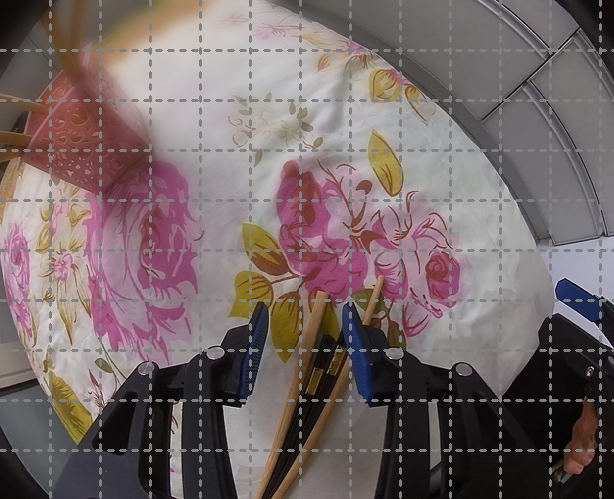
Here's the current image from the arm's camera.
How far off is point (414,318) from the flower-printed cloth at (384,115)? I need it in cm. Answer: around 15.5 centimetres
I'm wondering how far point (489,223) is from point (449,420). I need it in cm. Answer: around 16.5 centimetres
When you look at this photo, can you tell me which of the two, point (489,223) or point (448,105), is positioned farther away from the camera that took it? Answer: point (448,105)
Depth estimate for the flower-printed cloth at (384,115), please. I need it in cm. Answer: around 16.0 centimetres
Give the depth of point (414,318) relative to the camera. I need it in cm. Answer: around 14.5 centimetres
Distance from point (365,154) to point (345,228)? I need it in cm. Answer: around 5.8 centimetres
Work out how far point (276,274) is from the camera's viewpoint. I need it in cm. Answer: around 14.6 centimetres
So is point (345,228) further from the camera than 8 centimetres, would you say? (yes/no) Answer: yes
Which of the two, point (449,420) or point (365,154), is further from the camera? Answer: point (365,154)
